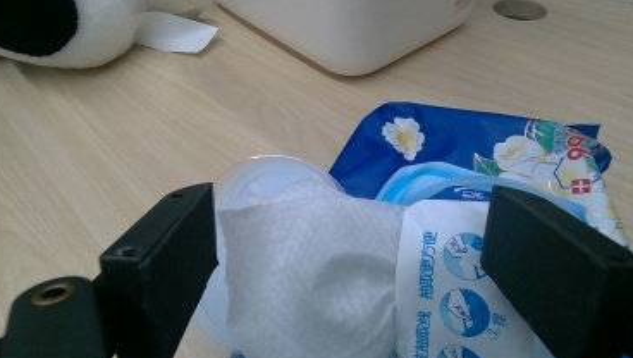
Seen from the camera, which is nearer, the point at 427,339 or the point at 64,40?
the point at 427,339

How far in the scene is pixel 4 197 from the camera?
0.771 feet

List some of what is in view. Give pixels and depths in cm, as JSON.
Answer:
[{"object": "pack", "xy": [499, 143], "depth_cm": 16.1}, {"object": "white wipe", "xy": [310, 255], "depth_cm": 12.2}]

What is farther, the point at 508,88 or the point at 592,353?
the point at 508,88

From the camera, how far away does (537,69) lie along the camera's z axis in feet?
0.973

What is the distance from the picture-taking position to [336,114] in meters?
0.271

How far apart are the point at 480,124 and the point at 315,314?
112 mm

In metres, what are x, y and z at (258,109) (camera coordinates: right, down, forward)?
(-0.043, -0.052, 0.280)

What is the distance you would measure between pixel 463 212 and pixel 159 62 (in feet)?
1.008

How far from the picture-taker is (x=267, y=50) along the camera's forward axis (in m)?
0.337

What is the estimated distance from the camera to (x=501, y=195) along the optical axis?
0.288 feet

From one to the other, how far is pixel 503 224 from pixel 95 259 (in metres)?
0.201

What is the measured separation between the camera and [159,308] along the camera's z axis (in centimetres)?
6.7

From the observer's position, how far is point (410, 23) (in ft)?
0.924

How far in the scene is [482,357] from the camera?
0.370 ft

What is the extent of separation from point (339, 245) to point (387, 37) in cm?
20.0

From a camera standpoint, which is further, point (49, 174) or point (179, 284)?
point (49, 174)

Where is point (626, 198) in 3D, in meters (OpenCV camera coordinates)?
(0.174, 0.011, 0.210)
